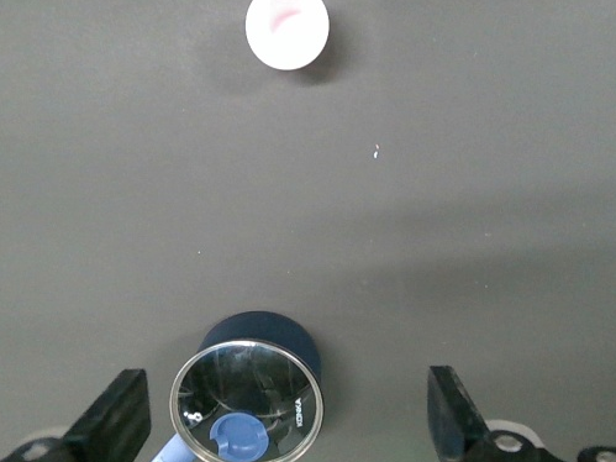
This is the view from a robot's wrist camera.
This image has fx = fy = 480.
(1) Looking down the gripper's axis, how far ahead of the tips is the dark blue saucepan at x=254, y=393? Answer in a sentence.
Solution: Measured along the approach axis, the fingertips are short of the dark blue saucepan at x=254, y=393 by 37.5 cm.
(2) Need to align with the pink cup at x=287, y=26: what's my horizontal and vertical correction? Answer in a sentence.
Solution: In the plane perpendicular to the gripper's axis, the tool must move to align with the pink cup at x=287, y=26 by 2.2 cm to the left and 22.1 cm up.
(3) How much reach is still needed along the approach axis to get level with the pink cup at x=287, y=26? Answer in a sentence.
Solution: The axial distance from the jaws to the pink cup at x=287, y=26 is 32.0 cm.
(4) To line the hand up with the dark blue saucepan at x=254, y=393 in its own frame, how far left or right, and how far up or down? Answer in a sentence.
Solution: The alignment correction needed for the dark blue saucepan at x=254, y=393 in the gripper frame is 6.6 cm to the left and 17.5 cm down.
